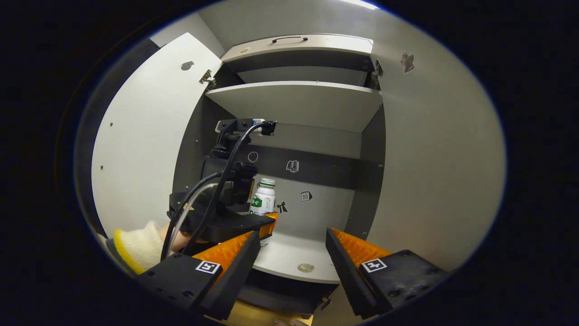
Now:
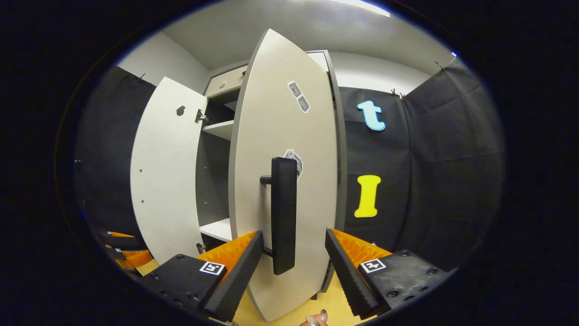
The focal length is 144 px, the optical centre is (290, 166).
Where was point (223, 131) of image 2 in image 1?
[231, 98]
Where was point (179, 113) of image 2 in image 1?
[184, 67]
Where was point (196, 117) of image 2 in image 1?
[201, 78]
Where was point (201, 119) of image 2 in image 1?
[208, 81]
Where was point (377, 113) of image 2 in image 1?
hidden
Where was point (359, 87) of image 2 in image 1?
hidden
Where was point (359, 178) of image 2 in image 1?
hidden
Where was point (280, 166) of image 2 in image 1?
moved
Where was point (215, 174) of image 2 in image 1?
[207, 151]
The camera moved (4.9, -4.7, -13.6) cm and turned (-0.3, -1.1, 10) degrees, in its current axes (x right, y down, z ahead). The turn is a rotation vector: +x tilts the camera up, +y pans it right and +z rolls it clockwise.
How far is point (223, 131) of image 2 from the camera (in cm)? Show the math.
In image 1: (231, 98)
Lens distortion: too large to triangulate
Estimated depth ≈ 52.3 cm
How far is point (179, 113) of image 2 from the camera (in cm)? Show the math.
In image 1: (184, 67)
Lens distortion: too large to triangulate
Estimated depth ≈ 35.9 cm
